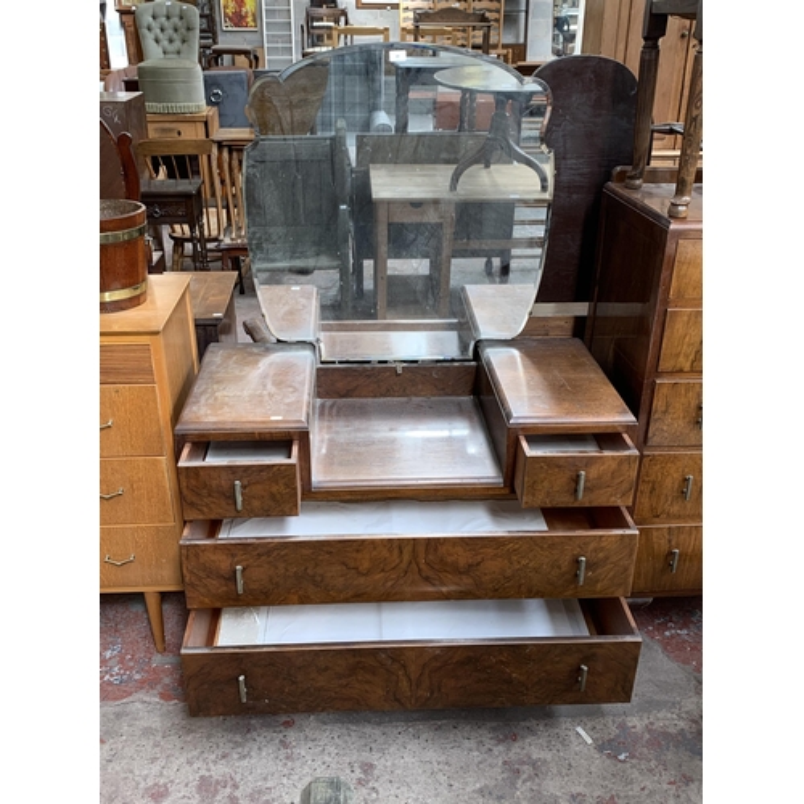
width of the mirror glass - 2.8 feet
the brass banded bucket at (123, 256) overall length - 0.9 feet
